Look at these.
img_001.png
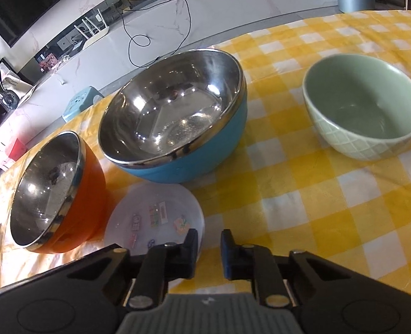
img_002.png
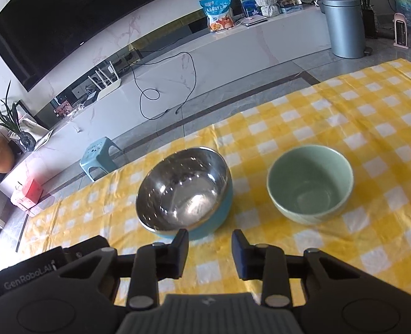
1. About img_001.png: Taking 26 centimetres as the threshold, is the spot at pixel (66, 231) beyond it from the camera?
no
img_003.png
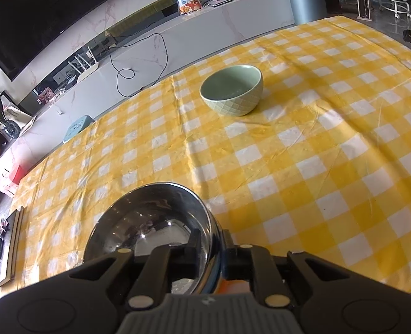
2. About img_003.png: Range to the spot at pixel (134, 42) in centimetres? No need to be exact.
132 centimetres
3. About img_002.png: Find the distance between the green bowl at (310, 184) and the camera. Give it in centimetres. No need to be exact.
26 centimetres
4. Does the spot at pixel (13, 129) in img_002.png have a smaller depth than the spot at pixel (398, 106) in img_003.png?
no
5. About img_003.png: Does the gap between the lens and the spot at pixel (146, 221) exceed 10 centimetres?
yes
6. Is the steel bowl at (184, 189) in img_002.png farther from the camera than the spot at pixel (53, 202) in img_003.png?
no
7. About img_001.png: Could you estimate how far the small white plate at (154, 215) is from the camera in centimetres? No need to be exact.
19 centimetres
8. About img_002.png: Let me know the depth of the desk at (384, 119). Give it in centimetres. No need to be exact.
29 centimetres
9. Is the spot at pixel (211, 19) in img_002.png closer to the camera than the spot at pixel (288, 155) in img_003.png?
no
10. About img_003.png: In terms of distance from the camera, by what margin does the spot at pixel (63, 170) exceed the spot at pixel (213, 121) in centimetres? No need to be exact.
12 centimetres
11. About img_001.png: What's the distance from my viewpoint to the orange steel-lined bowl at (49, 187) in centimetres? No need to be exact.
21 centimetres
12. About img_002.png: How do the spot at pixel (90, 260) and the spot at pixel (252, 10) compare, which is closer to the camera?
the spot at pixel (90, 260)
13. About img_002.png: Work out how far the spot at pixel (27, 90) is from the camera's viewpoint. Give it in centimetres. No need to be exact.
127 centimetres
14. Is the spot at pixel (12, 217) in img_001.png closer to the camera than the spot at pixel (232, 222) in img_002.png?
yes
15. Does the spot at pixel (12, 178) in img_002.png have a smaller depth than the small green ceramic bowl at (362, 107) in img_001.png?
no
